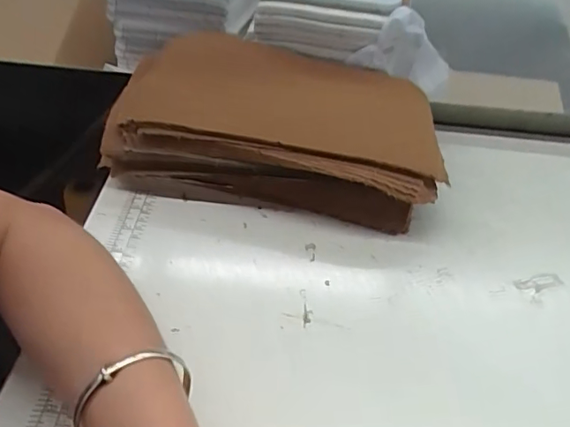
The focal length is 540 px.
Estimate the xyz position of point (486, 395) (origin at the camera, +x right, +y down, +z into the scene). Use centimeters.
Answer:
(14.9, 13.5, 39.8)

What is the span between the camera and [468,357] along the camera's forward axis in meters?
0.40

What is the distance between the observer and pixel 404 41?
52.4 centimetres

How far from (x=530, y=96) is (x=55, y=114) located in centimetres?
56.5

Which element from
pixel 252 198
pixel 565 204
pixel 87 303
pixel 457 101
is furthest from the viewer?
pixel 457 101

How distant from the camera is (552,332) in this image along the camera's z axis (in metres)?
0.39

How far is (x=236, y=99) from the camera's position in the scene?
0.54 metres

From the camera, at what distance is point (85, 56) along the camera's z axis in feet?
2.15

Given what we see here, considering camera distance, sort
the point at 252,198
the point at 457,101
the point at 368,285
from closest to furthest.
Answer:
the point at 368,285, the point at 252,198, the point at 457,101

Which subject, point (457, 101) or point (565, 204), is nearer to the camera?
point (565, 204)

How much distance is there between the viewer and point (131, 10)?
1.970 feet

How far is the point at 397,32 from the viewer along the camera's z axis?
505mm

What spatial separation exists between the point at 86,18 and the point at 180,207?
0.35m

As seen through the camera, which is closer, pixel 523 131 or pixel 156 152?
pixel 156 152

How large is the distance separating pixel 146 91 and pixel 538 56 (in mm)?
858

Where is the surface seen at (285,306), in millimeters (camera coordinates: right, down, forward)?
(0, 62, 361)

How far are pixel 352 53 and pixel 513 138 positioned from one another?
0.677ft

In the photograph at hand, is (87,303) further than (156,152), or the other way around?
(156,152)

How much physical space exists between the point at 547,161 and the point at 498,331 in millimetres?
246

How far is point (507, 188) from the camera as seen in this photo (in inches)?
20.11

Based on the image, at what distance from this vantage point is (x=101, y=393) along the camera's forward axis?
0.23 metres

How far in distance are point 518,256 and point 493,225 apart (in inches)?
1.53

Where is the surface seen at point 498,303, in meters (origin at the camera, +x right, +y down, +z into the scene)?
(0.158, 0.067, 0.400)
